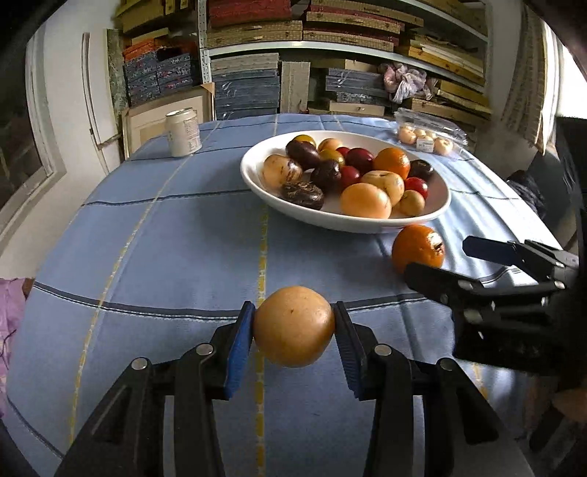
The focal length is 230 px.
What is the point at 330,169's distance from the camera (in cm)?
21.6

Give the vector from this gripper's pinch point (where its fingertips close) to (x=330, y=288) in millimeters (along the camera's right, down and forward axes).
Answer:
(28, -5, 38)

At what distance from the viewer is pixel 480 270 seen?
0.176m

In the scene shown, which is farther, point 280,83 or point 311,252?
point 280,83

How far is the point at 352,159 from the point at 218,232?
0.569 feet

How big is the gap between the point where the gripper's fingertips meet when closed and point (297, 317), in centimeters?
2.9

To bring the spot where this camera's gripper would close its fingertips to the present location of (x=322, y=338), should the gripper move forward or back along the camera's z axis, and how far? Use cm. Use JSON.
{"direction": "back", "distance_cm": 2.9}

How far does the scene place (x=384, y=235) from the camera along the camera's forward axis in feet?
0.686

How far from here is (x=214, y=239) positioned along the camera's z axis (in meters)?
0.206

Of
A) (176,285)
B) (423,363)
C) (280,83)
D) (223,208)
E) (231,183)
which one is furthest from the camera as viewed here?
(280,83)

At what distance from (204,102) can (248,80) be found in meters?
0.282

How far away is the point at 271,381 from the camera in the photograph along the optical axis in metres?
0.121

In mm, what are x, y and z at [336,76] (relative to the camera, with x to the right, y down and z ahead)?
(241, -991, 993)

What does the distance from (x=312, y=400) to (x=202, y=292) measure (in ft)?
0.371

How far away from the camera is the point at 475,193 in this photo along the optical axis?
28.7cm

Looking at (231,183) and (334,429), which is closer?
(334,429)

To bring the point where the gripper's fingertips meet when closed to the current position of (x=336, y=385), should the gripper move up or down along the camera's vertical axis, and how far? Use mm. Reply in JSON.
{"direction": "down", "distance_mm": 48}

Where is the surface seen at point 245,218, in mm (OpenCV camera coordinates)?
(-50, -32, 226)

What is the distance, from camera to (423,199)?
0.672 feet

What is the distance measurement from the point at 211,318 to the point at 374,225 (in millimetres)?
140

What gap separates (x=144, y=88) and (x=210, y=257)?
5.172 feet

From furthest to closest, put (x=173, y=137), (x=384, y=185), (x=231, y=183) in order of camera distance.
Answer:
1. (x=173, y=137)
2. (x=231, y=183)
3. (x=384, y=185)

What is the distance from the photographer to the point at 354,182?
22.4cm

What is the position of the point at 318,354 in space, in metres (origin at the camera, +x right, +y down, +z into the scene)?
(0.012, 0.052, 0.103)

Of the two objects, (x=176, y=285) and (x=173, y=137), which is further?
(x=173, y=137)

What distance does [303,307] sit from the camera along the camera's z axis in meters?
0.105

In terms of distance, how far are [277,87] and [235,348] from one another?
138.3cm
